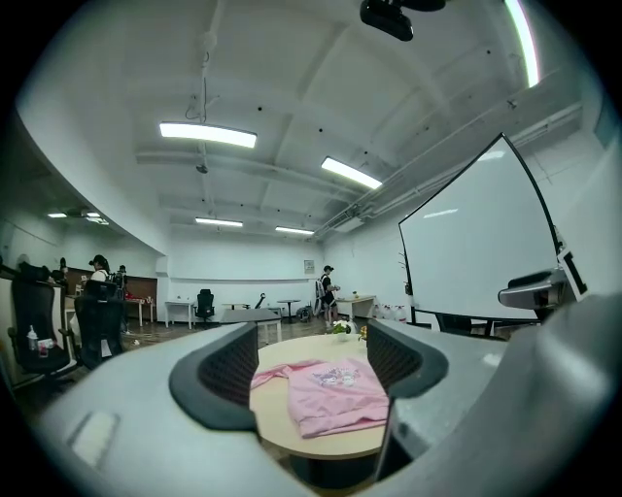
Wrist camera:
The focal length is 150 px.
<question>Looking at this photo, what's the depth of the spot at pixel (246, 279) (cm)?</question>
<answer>461.6 cm</answer>
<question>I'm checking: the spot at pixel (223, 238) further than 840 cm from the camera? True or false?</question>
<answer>false</answer>
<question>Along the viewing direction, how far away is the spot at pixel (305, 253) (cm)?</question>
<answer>587.7 cm</answer>
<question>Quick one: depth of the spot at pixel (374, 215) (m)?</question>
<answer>3.549 m</answer>
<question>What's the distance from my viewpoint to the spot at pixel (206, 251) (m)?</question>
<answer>4.172 m</answer>
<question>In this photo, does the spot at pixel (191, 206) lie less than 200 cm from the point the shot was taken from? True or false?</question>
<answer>false</answer>
